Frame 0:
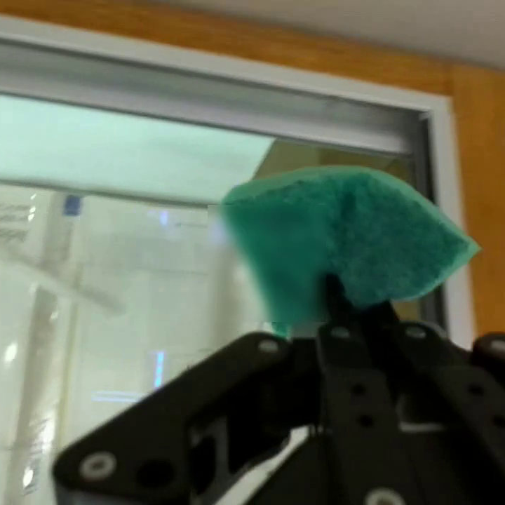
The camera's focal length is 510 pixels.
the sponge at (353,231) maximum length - 6 cm
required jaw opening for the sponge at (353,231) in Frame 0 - 4 cm
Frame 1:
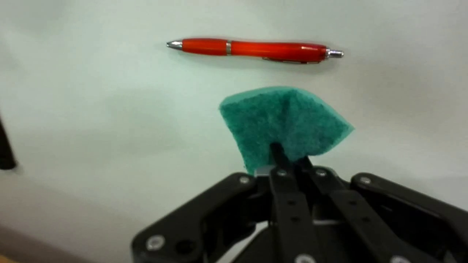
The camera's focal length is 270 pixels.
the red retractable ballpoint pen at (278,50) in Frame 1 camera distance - 20 cm
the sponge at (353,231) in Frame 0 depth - 15 cm
